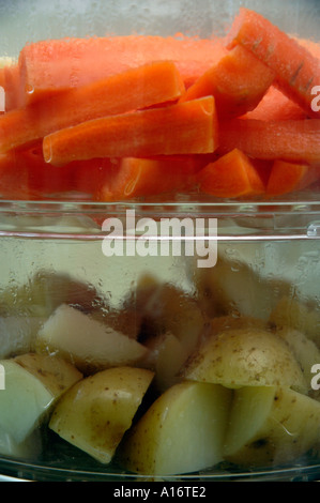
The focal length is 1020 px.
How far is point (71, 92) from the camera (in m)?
0.423
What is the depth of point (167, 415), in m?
0.418
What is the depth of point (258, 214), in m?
0.432
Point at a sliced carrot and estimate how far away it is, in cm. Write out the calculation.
Position in the image: (109, 59)
Edge pixels: (21, 70), (225, 48)
Apparent span = sqrt((225 - 21)^2 + (70 - 48)^2) = 205 px
Actual span ≈ 8.5 cm
Depth = focal length * actual span / apparent span = 1020 * 8.5 / 205 = 42.3 cm
